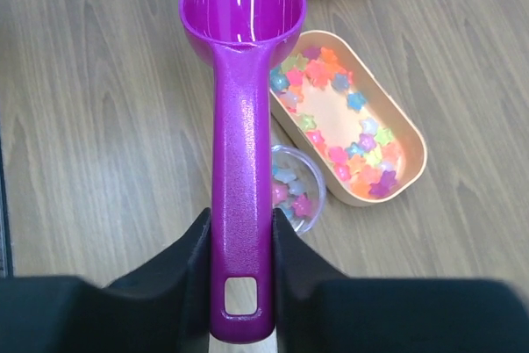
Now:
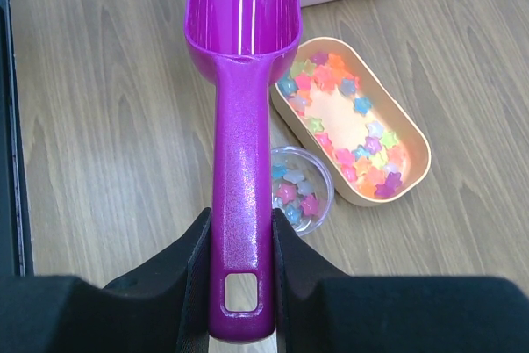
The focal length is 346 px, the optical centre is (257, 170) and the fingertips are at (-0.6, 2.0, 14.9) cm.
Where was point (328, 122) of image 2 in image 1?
[321, 119]
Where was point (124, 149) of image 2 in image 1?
[108, 149]
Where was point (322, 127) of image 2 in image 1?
[314, 124]
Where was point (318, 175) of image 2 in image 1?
[310, 174]
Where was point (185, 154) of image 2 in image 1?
[172, 153]
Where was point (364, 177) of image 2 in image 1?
[358, 176]
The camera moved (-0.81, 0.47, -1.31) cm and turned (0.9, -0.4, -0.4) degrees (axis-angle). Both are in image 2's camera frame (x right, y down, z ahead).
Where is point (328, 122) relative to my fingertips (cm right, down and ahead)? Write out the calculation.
In image 1: (321, 119)
Lens distortion: small
Without the rotation = (321, 119) rotated by (-0.9, 0.4, 0.4) degrees = (324, 125)
Parallax in x = 324 - 328 = -4 px, too small to triangulate
Depth by eye ≈ 39.3 cm
Right of the camera = (x - centre x) · depth / focal length = (328 - 257) · 39.3 / 346 = 8.1 cm
Down from the camera = (y - centre y) · depth / focal length = (122 - 170) · 39.3 / 346 = -5.5 cm
From the fingertips = (right, down, depth) - fingertips = (8.1, -5.5, 39.3) - (-0.6, 2.0, 14.9) = (8.7, -7.5, 24.4) cm
Would closing now pinch that exact spot? no
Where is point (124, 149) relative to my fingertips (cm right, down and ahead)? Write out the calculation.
In image 1: (108, 149)
Lens distortion: small
Without the rotation = (108, 149) rotated by (-0.9, 0.4, 0.4) degrees = (111, 153)
Parallax in x = 111 - 124 = -13 px
Pixels from centre = 111 - 257 = -146 px
Depth = (focal length · move right - pixels from centre · move ahead) / parallax = (346 · (-0.81) - (-146) · (-1.31)) / (-13) = (-280.26 - 191.26) / (-13) = -471.52 / (-13) = 36.3 cm
Right of the camera ≈ -14.1 cm
Down from the camera ≈ -2.2 cm
From the fingertips = (right, down, depth) - fingertips = (-14.1, -2.2, 36.3) - (-0.6, 2.0, 14.9) = (-13.5, -4.2, 21.4) cm
Would closing now pinch that exact spot? no
